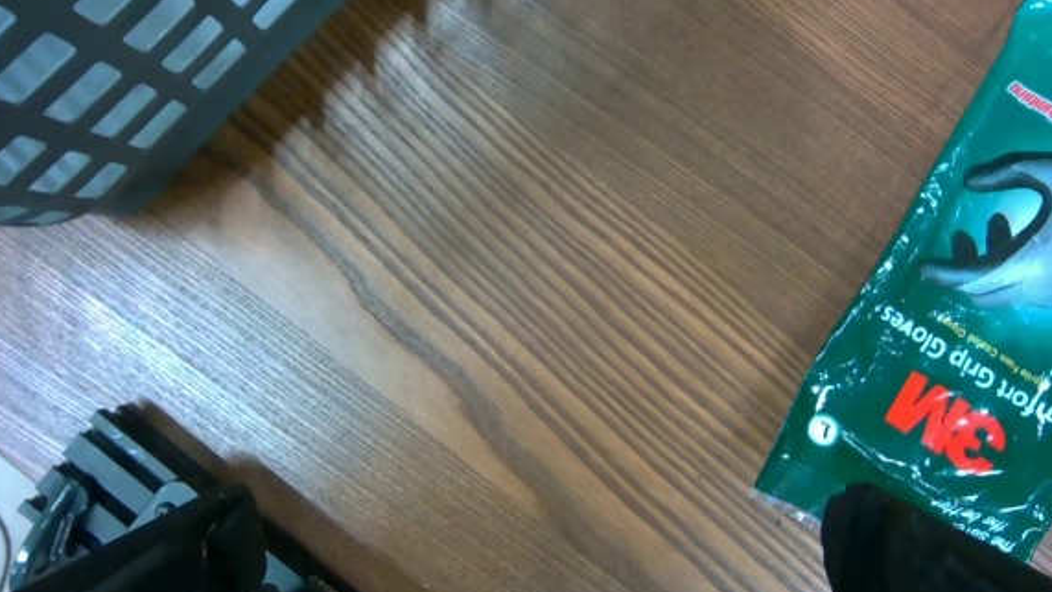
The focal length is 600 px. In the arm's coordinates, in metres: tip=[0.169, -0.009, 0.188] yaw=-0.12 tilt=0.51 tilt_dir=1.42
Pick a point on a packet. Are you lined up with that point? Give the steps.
Packet: pixel (975, 360)
Spot straight below the gripper: (543, 393)
Offset right in the image ≈ 0.208 m
Offset up in the image ≈ 0.018 m
Image right, in the arm's axes = (cos(yaw), sin(yaw)) = (cos(-0.12), sin(-0.12)) = (0.993, -0.120)
Image up, in the arm's axes = (-sin(yaw), cos(yaw)) = (0.120, 0.993)
Move = offset right × image right + offset up × image up = 0.208 × (0.993, -0.120) + 0.018 × (0.120, 0.993) = (0.209, -0.007) m
Goal = tip + move = (0.169, -0.009) + (0.209, -0.007) = (0.378, -0.016) m
Distance to move = √(0.209² + (-0.007)²) = 0.209 m
Lined up (within 0.02 m)? 0.209 ≥ 0.02, so no
